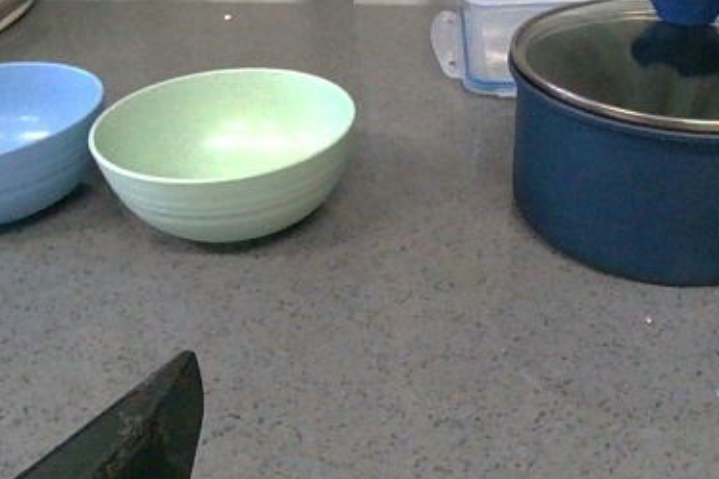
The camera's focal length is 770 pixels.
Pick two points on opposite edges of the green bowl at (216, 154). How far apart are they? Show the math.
True size ≈ 12.4 cm
Edge pixels: (93, 155), (348, 155)
Size in the image = 348 - 93 = 255 px
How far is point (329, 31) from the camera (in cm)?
68.1
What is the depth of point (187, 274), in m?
0.372
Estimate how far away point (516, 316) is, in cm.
34.4
